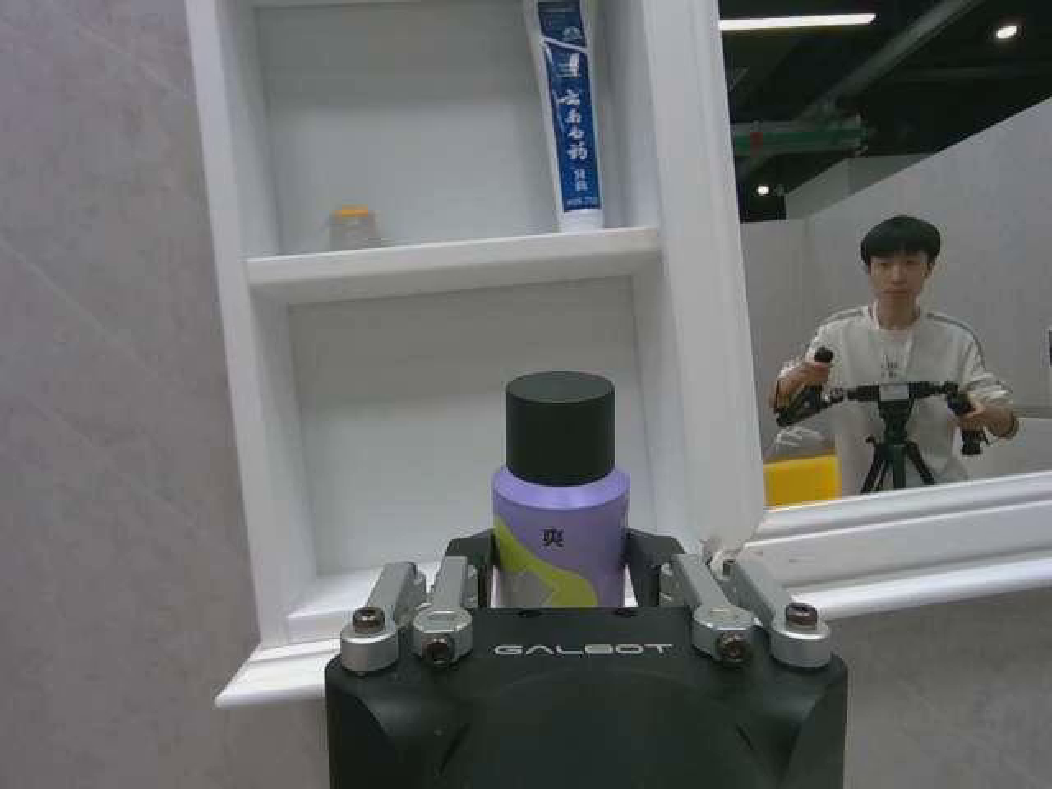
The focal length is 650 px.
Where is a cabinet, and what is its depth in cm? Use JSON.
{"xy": [452, 263], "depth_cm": 40.2}
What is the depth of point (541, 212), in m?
0.469
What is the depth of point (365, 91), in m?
0.460
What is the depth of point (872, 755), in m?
0.520
